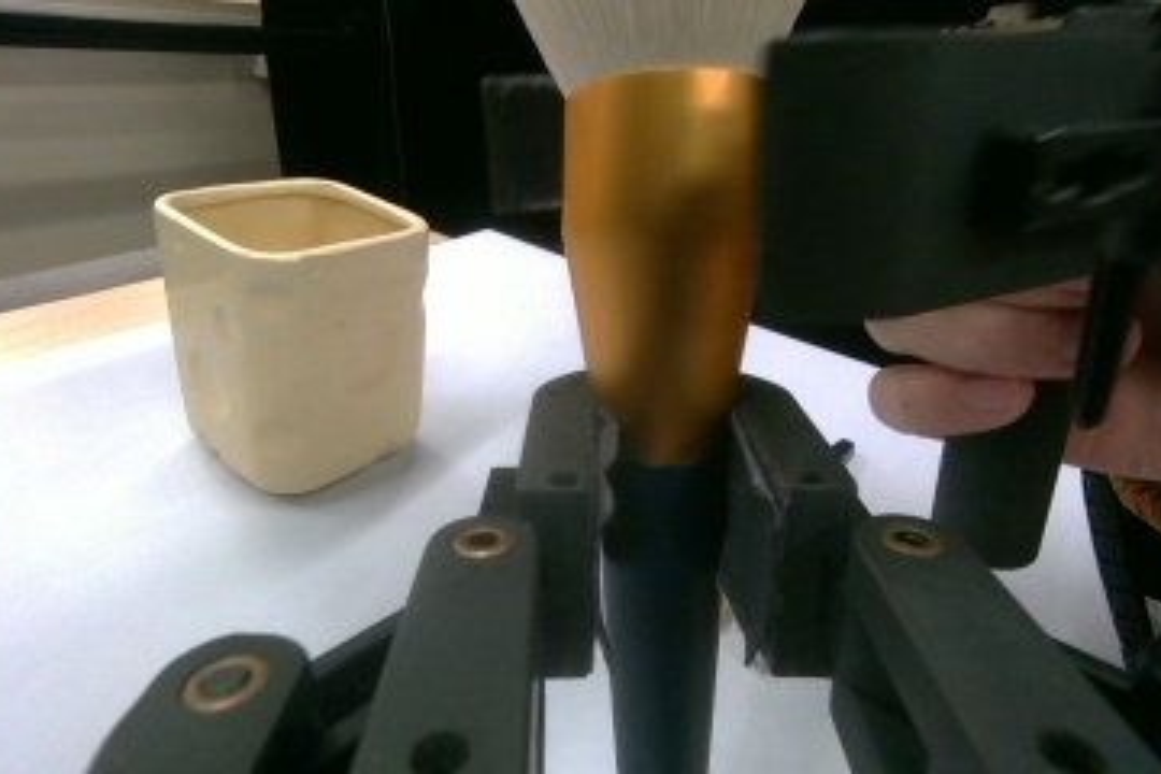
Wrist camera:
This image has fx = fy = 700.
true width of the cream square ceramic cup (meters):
0.098
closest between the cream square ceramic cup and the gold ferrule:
gold ferrule
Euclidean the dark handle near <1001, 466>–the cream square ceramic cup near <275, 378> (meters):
0.232
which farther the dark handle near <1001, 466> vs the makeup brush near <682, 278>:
dark handle
